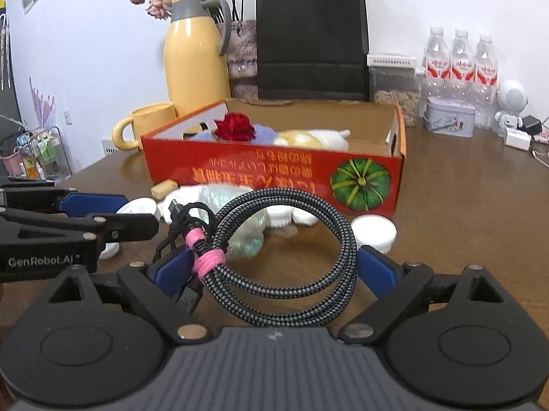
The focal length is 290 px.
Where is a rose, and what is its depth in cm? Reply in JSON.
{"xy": [234, 128], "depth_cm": 38.7}
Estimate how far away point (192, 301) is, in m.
0.13
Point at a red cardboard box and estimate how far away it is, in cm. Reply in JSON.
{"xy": [359, 180], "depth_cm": 26.8}
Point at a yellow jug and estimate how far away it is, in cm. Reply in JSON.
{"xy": [196, 47], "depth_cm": 51.9}
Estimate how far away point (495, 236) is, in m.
0.23
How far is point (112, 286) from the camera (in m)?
0.07
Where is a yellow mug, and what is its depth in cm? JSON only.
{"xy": [145, 120], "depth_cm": 49.9}
